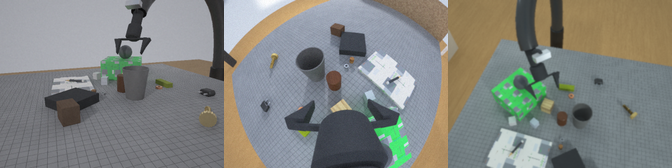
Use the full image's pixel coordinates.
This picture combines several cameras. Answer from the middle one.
The scene depth at the pencil @ (392, 80) is 31.1 centimeters.
The 3D distance between the cylinder @ (334, 80) and the block @ (340, 106) comes to 7.7 centimeters.
The estimated distance from the cup @ (311, 62) to the book @ (386, 72) is 29.4 centimeters.
Between pixel (291, 111) and the block @ (340, 106), the object deeper in the scene is pixel (291, 111).
